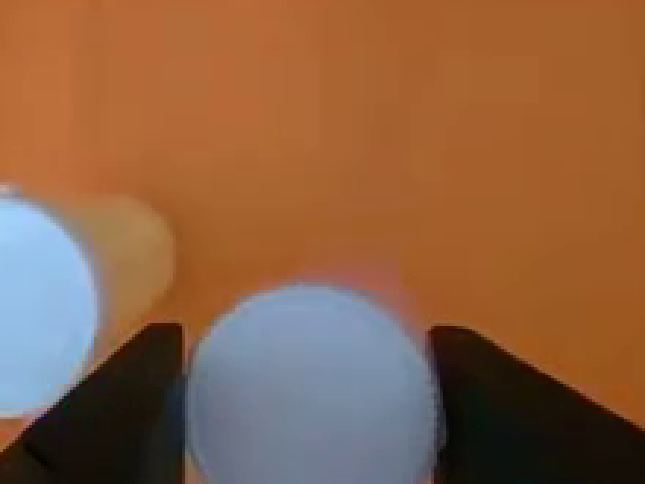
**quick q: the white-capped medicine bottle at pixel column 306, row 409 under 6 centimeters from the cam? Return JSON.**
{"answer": false}

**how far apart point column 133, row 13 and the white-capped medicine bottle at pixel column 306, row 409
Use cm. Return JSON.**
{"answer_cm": 10.1}

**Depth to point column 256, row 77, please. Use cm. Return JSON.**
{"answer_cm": 17.1}

